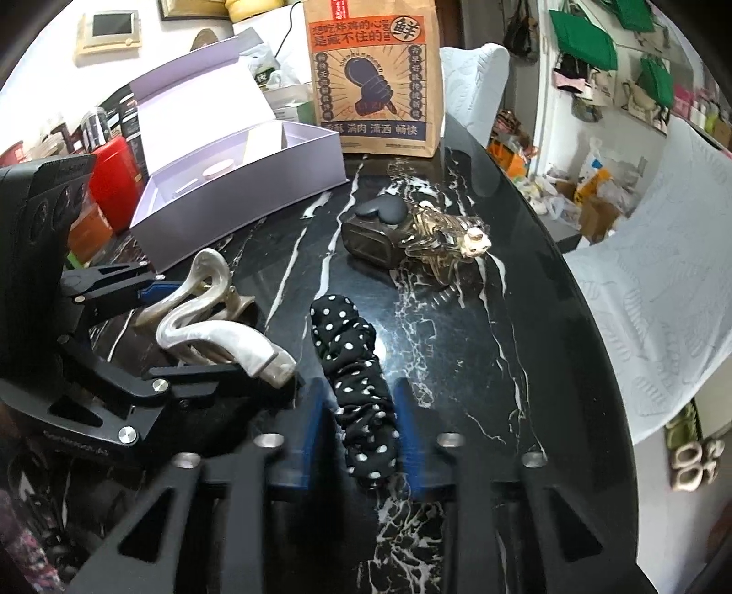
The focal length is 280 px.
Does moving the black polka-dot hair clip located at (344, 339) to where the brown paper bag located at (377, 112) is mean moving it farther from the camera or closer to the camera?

Farther

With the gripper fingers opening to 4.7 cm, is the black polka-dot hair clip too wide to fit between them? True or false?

False

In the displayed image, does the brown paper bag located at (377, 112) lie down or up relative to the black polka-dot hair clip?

Up

